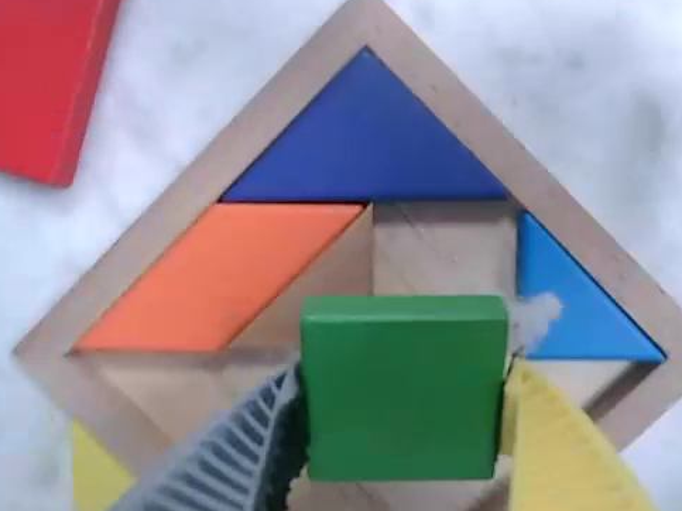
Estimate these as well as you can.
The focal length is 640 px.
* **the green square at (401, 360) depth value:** 11.3 cm
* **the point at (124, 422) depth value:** 16.2 cm
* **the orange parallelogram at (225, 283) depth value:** 15.6 cm
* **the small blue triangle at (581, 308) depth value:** 15.2 cm
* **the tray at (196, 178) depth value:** 15.6 cm
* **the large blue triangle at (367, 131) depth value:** 15.2 cm
